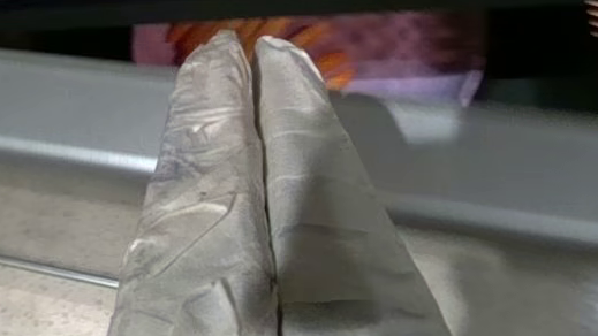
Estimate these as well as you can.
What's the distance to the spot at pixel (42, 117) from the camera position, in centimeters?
18.0
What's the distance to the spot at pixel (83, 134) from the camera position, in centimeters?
17.8
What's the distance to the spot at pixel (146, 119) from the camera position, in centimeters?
17.7
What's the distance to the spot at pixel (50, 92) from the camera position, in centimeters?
18.3
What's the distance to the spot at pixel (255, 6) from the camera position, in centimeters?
21.1
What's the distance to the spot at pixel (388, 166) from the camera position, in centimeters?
17.2
